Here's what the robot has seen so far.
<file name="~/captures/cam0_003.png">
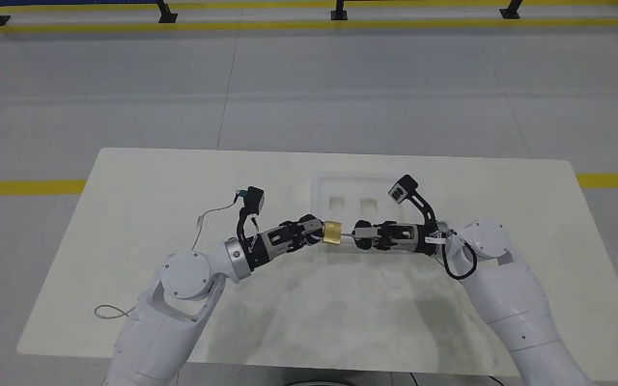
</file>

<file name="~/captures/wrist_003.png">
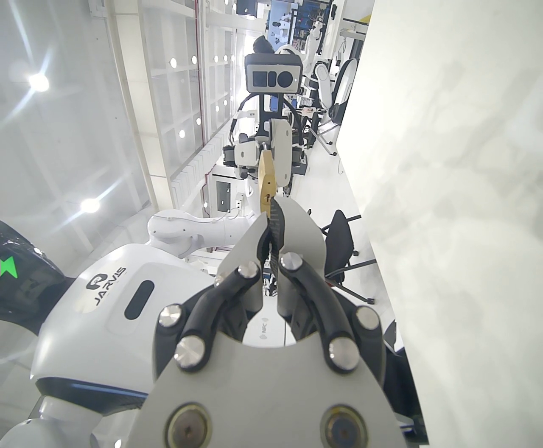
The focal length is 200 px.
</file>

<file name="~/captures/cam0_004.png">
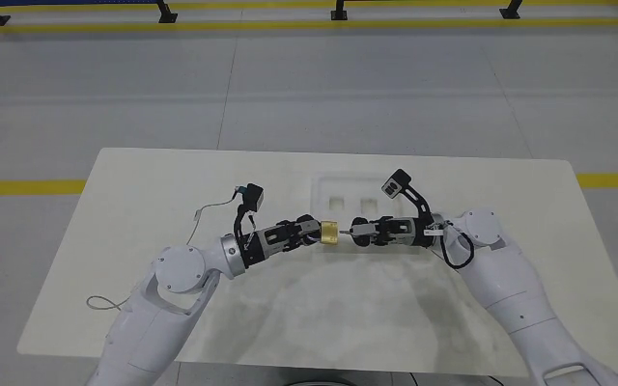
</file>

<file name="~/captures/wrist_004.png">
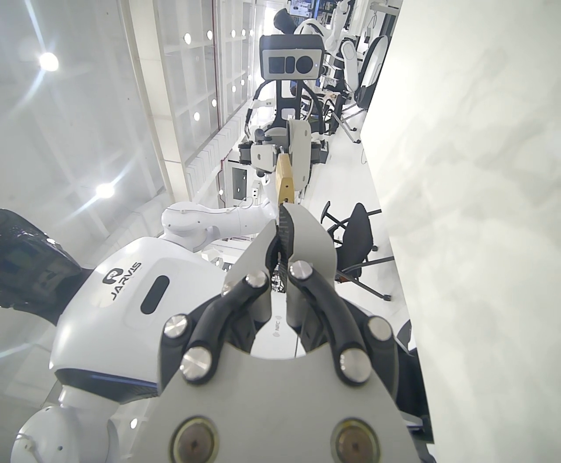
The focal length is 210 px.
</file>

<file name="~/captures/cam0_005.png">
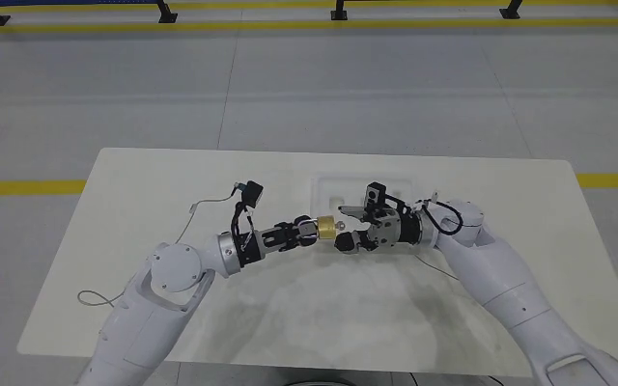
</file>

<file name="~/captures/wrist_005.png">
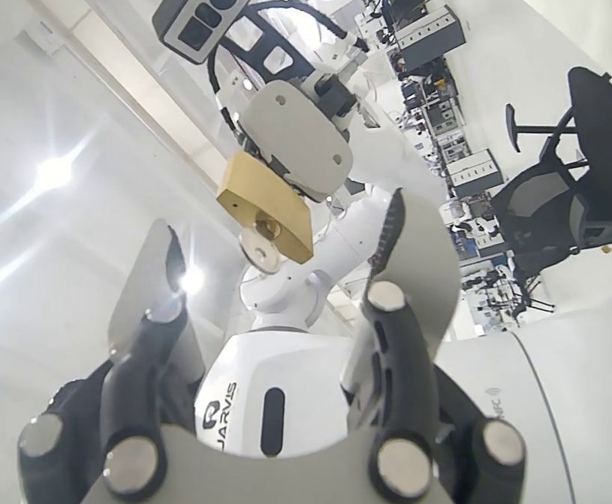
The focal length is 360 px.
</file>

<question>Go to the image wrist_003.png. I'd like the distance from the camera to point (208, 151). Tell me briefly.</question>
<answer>Approximately 18.0 feet.</answer>
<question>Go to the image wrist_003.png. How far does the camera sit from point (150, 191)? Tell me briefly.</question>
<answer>Maybe 13.4 feet.</answer>
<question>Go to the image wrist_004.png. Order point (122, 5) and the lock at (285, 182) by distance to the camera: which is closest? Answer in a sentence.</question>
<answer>Pretty sure it's the lock at (285, 182).</answer>
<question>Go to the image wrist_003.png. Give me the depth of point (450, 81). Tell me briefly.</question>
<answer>Close to 0.9 feet.</answer>
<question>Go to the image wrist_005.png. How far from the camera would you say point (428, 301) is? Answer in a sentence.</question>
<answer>The camera is 0.3 feet from point (428, 301).</answer>
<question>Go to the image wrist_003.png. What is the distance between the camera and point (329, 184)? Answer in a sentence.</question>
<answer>The camera is 9.8 feet from point (329, 184).</answer>
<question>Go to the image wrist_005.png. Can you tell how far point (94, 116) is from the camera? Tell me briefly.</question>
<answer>Roughly 11.6 feet.</answer>
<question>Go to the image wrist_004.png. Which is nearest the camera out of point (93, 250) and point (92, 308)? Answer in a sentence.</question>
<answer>Point (92, 308) is closer.</answer>
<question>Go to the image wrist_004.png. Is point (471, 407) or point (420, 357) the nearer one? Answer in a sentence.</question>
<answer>That would be point (471, 407).</answer>
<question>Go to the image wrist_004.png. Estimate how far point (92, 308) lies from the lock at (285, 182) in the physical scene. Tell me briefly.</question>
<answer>Looks like 1.3 feet.</answer>
